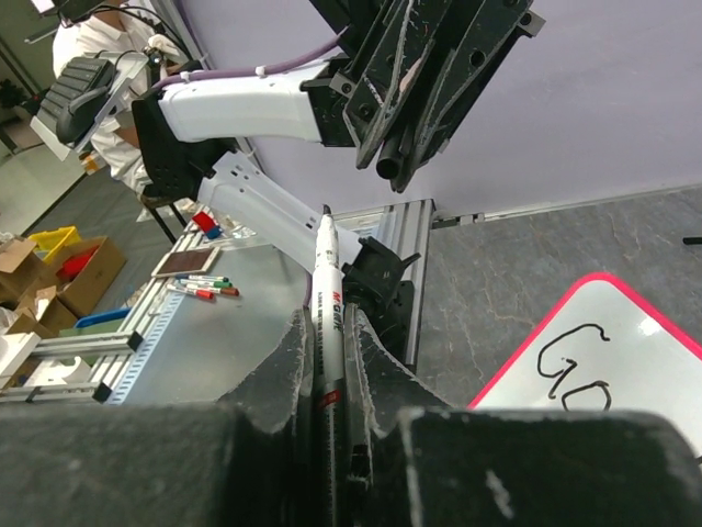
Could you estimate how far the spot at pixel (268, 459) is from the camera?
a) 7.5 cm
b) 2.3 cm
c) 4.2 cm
c
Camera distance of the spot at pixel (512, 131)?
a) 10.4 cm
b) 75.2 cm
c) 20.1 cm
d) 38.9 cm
b
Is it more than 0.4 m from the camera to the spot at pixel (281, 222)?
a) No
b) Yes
b
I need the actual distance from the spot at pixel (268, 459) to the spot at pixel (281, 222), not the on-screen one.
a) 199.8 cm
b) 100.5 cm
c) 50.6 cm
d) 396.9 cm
c
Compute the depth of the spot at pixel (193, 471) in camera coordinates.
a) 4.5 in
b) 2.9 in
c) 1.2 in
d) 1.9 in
c
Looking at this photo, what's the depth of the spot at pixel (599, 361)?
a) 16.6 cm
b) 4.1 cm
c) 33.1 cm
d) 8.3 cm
c
